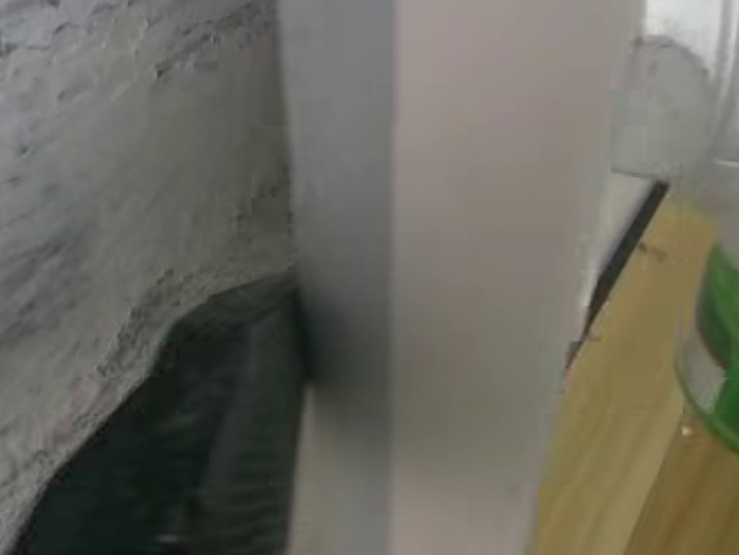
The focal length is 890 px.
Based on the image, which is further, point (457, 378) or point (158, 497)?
point (457, 378)

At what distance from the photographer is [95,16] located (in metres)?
0.09

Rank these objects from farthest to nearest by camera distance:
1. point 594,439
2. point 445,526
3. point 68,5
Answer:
point 594,439 > point 445,526 > point 68,5

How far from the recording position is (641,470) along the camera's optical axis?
0.35 metres

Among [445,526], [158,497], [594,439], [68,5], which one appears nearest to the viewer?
[158,497]

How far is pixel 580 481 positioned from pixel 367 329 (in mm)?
275

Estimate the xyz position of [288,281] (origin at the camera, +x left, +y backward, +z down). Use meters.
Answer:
(0.008, -0.092, 0.000)

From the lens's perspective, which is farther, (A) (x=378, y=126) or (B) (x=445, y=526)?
(B) (x=445, y=526)

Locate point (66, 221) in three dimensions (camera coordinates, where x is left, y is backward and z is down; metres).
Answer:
(0.032, -0.099, -0.006)

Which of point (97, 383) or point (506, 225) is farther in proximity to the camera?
point (97, 383)

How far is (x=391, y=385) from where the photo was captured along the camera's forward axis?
0.10 metres

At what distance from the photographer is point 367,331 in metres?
0.09

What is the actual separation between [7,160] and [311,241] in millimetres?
30

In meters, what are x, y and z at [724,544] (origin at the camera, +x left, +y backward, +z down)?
(-0.132, -0.322, 0.099)

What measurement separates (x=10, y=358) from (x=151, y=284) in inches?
0.80

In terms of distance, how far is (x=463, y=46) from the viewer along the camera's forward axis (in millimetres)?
72

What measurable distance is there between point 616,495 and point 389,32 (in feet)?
0.98

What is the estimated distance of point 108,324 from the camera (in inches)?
4.40

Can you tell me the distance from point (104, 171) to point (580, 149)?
2.09 inches

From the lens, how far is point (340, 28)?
0.07 metres

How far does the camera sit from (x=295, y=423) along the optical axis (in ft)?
0.29

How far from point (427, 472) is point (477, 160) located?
0.04m

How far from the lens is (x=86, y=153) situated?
9.6 cm
